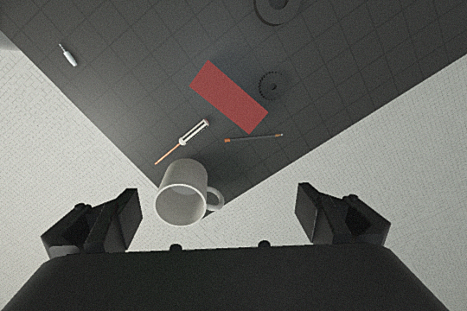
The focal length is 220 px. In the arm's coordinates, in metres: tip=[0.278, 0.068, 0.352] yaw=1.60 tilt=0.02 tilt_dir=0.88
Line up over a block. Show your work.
Block: at (227, 97)
Going straight down, the gripper lands at: (214, 111)
Gap right in the image ≈ 0.022 m
Gap up in the image ≈ 0.031 m
Image right, in the arm's axes = (cos(yaw), sin(yaw)) = (cos(1.60), sin(1.60)) = (-0.029, 1.000)
Image up, in the arm's axes = (-sin(yaw), cos(yaw)) = (-1.000, -0.029)
Move = gap right · image right + gap up · image up = 0.022 · (-0.029, 1.000) + 0.031 · (-1.000, -0.029) = (-0.032, 0.021) m
New position = tip + move = (0.278, 0.068) + (-0.032, 0.021) = (0.246, 0.089) m
Distance to move = √((-0.032)² + 0.021²) = 0.038 m
Lined up already (within 0.02 m)? 0.038 ≥ 0.02, so no
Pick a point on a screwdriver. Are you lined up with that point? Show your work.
Screwdriver: at (188, 136)
Going straight down, the gripper lands at: (214, 111)
Gap right in the image ≈ -0.049 m
Gap up in the image ≈ -0.043 m
Image right, in the arm's axes = (cos(yaw), sin(yaw)) = (cos(1.60), sin(1.60)) = (-0.029, 1.000)
Image up, in the arm's axes = (-sin(yaw), cos(yaw)) = (-1.000, -0.029)
Move = gap right · image right + gap up · image up = -0.049 · (-0.029, 1.000) + (-0.043) · (-1.000, -0.029) = (0.044, -0.048) m
New position = tip + move = (0.278, 0.068) + (0.044, -0.048) = (0.322, 0.020) m
Distance to move = √(0.044² + (-0.048)²) = 0.065 m
Lined up (within 0.02 m)? 0.065 ≥ 0.02, so no
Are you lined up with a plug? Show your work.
Plug: at (68, 55)
Going straight down, the gripper lands at: (214, 111)
Gap right in the image ≈ -0.234 m
Gap up in the image ≈ 0.098 m
Image right, in the arm's axes = (cos(yaw), sin(yaw)) = (cos(1.60), sin(1.60)) = (-0.029, 1.000)
Image up, in the arm's axes = (-sin(yaw), cos(yaw)) = (-1.000, -0.029)
Move = gap right · image right + gap up · image up = -0.234 · (-0.029, 1.000) + 0.098 · (-1.000, -0.029) = (-0.091, -0.237) m
New position = tip + move = (0.278, 0.068) + (-0.091, -0.237) = (0.187, -0.169) m
Distance to move = √((-0.091)² + (-0.237)²) = 0.254 m
Lined up (within 0.02 m)? 0.254 ≥ 0.02, so no
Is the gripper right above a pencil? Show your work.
Pencil: at (252, 137)
Going straight down, the gripper lands at: (214, 111)
Gap right in the image ≈ 0.071 m
Gap up in the image ≈ -0.053 m
Image right, in the arm's axes = (cos(yaw), sin(yaw)) = (cos(1.60), sin(1.60)) = (-0.029, 1.000)
Image up, in the arm's axes = (-sin(yaw), cos(yaw)) = (-1.000, -0.029)
Move = gap right · image right + gap up · image up = 0.071 · (-0.029, 1.000) + (-0.053) · (-1.000, -0.029) = (0.051, 0.073) m
New position = tip + move = (0.278, 0.068) + (0.051, 0.073) = (0.329, 0.141) m
Distance to move = √(0.051² + 0.073²) = 0.089 m
Lined up (within 0.02 m)? 0.089 ≥ 0.02, so no
